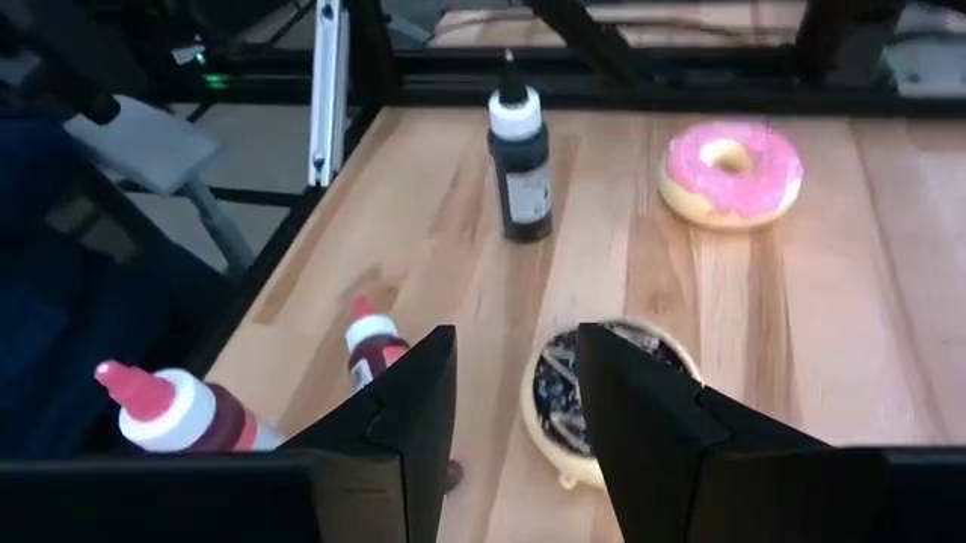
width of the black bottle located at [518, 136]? Something like 31 millimetres.
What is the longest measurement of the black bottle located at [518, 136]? 109 millimetres, roughly.
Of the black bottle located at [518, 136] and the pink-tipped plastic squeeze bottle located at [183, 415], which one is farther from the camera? The more distant is the black bottle.
